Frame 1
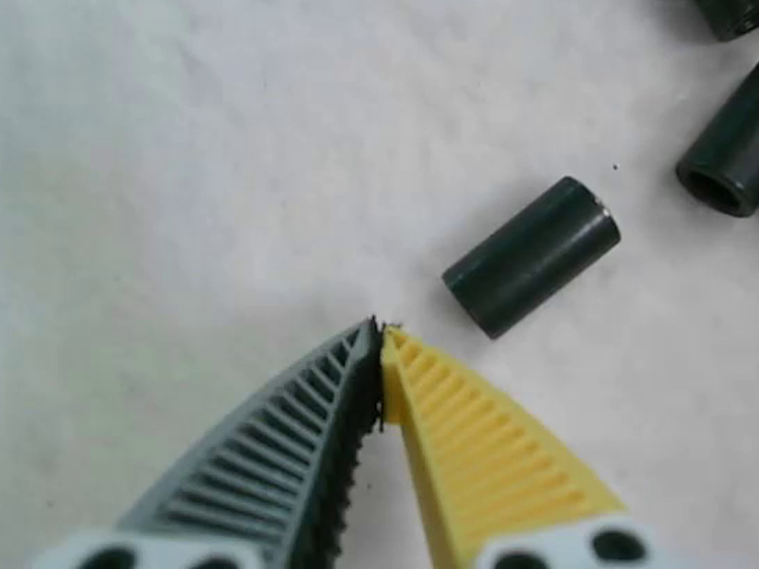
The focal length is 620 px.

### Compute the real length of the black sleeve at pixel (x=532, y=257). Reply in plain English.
Roughly 38 millimeters.

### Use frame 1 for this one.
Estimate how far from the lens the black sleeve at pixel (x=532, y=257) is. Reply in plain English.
Depth: 138 millimeters.

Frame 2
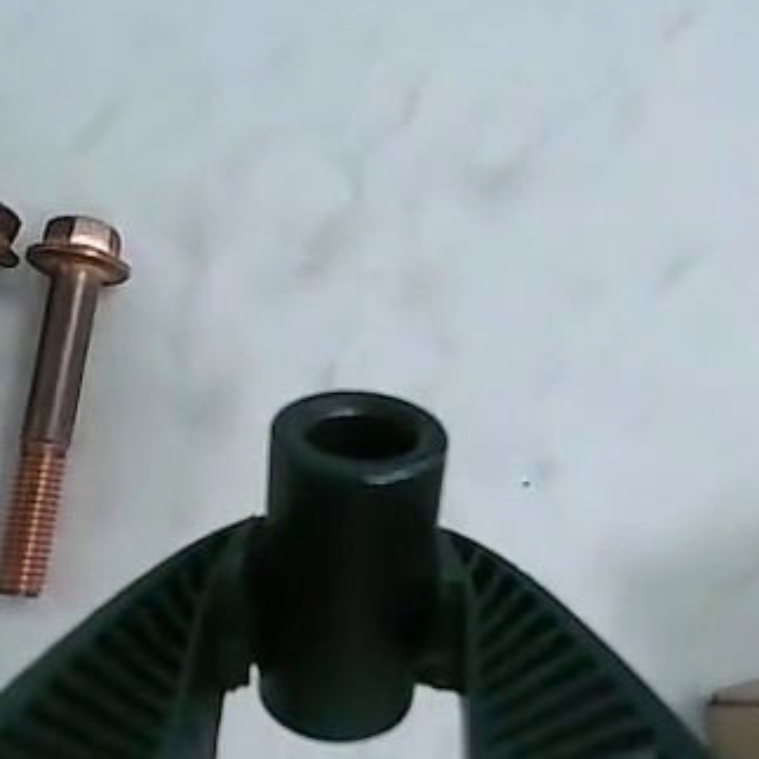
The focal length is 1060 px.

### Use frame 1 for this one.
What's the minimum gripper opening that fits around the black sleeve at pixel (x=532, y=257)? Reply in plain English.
19 millimeters

